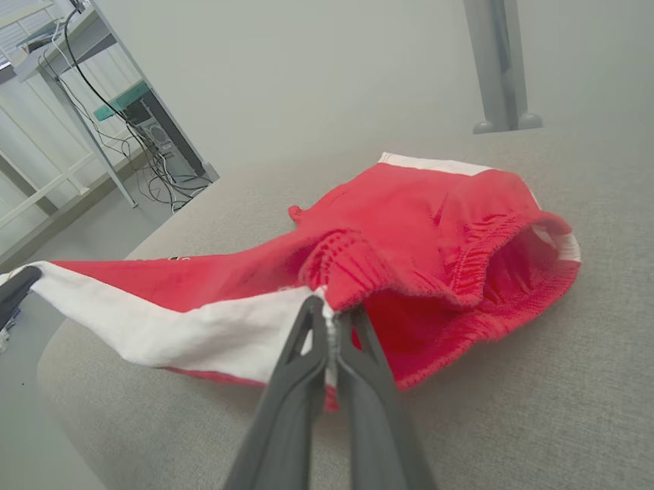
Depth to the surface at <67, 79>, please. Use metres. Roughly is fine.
approximately 1.40 metres
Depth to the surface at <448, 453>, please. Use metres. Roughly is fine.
approximately 0.19 metres
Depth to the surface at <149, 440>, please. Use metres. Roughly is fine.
approximately 0.28 metres
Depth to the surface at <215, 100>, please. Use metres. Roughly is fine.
approximately 0.91 metres
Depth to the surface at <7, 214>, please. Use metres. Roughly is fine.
approximately 1.87 metres
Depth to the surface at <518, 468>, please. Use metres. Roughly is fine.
approximately 0.17 metres
